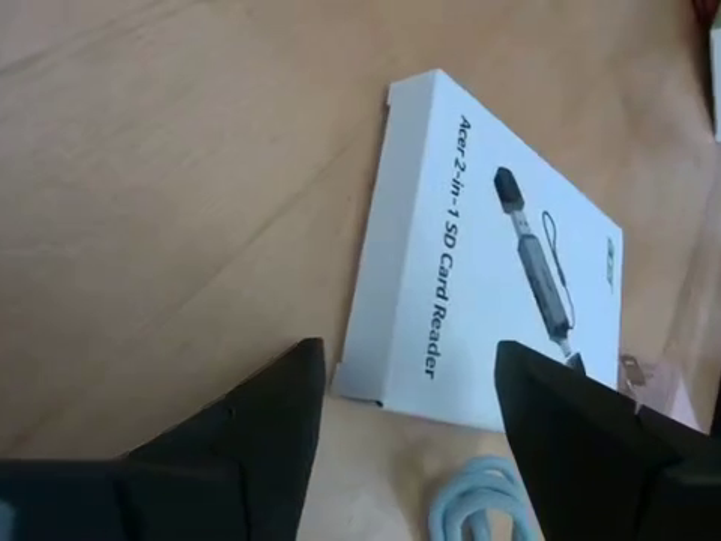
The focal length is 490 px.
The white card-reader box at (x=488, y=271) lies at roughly 12.0 cm from the camera.
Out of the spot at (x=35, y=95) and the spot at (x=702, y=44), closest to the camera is the spot at (x=35, y=95).
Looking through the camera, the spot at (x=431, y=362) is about 10.5 cm away.
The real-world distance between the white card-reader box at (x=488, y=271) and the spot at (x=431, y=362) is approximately 3.0 cm.
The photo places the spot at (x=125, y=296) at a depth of 8.0 cm.
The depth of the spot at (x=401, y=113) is 11.8 cm.
